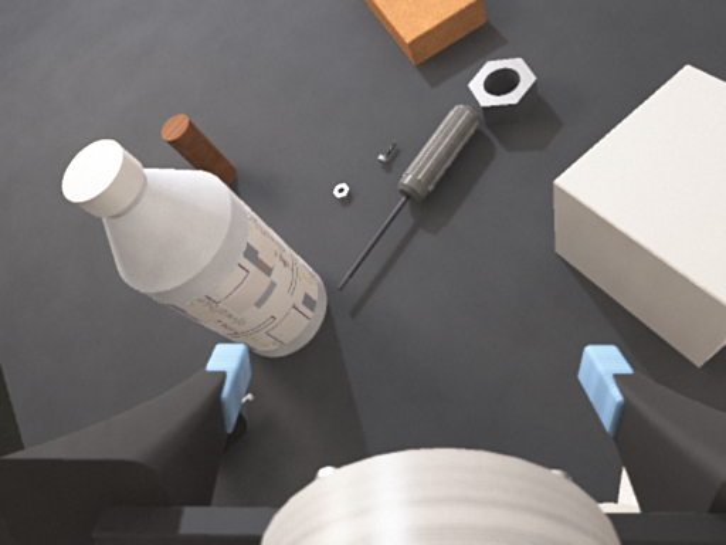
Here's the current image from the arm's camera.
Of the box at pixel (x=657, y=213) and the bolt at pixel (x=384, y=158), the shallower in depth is the box.
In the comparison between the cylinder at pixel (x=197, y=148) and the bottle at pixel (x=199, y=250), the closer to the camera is the bottle.
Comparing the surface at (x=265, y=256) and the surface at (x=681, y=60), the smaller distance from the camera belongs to the surface at (x=265, y=256).
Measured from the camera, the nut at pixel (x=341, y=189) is 374 millimeters away.
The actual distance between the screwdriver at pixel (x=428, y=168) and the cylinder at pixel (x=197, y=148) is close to 174 millimeters.
